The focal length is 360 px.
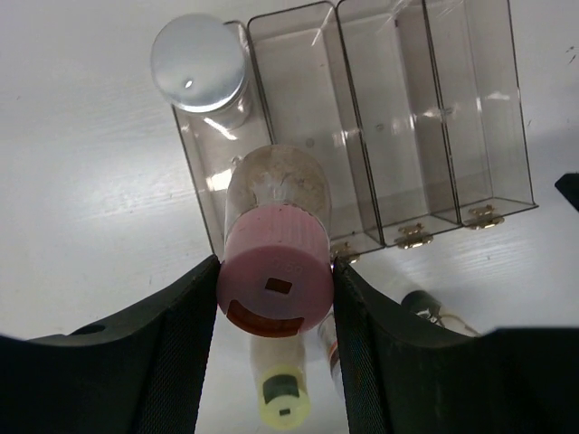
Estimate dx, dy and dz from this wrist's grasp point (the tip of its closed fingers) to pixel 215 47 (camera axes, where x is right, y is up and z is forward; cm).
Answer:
(-3.9, 12.2, 6.5)

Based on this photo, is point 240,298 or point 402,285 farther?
point 402,285

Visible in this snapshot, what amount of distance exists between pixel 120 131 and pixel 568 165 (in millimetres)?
503

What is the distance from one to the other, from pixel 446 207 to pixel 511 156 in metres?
0.095

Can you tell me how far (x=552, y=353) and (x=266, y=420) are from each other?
0.331 m

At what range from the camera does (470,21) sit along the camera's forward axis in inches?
14.69

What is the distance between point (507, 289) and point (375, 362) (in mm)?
455

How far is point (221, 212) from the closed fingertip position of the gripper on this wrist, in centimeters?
24.6

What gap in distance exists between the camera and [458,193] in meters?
0.405

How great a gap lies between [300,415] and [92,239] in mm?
275

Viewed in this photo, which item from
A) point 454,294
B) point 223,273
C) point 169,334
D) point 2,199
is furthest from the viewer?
point 454,294

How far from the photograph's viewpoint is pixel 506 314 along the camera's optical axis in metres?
0.440

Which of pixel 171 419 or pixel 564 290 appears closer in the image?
pixel 171 419

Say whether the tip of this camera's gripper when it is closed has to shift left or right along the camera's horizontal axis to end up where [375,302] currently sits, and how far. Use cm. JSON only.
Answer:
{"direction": "right", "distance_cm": 2.9}

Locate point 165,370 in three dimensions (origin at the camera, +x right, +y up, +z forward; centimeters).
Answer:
(-2.9, -3.5, 8.1)

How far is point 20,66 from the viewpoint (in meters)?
0.340

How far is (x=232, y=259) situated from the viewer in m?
0.131

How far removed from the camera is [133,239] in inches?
14.96

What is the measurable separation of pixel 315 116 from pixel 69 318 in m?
0.348

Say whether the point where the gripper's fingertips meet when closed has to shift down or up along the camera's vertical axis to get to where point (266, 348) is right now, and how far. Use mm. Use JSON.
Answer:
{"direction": "down", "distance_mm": 119}

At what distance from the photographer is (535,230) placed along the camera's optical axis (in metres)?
0.424

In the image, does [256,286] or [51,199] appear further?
[51,199]

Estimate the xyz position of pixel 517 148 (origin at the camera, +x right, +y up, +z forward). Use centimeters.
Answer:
(26.2, 8.2, 40.3)

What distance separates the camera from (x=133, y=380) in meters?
0.065

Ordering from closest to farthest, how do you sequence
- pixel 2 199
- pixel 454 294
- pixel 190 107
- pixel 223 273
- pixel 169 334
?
1. pixel 169 334
2. pixel 223 273
3. pixel 190 107
4. pixel 2 199
5. pixel 454 294

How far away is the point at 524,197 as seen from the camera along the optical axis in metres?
0.414

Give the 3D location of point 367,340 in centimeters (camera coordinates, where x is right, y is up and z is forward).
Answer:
(1.5, -2.3, 6.9)
